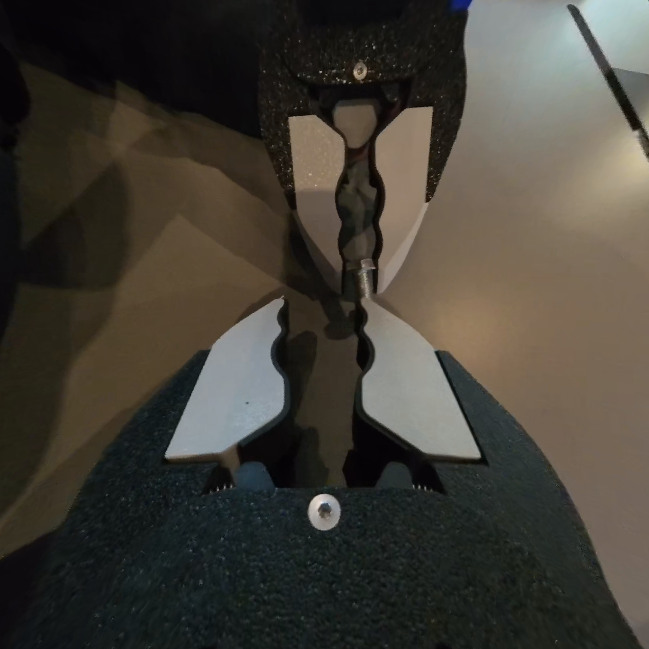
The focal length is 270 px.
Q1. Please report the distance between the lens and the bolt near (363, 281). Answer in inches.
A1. 6.1 in

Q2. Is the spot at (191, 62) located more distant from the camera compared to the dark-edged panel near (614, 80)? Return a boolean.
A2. False

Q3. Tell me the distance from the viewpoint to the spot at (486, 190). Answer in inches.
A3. 9.1 in

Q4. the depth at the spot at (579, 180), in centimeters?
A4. 25.7 cm

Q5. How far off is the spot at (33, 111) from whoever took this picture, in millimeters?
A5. 180 mm

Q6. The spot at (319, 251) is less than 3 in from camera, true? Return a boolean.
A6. False

